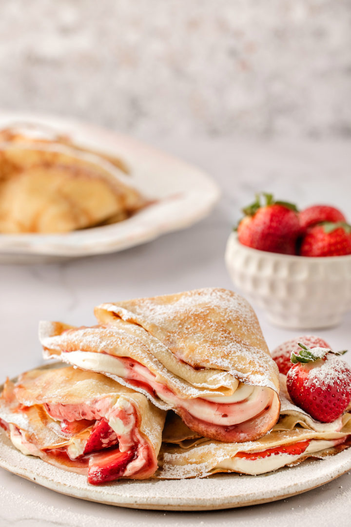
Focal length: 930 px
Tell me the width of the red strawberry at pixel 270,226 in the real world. 0.038 metres.
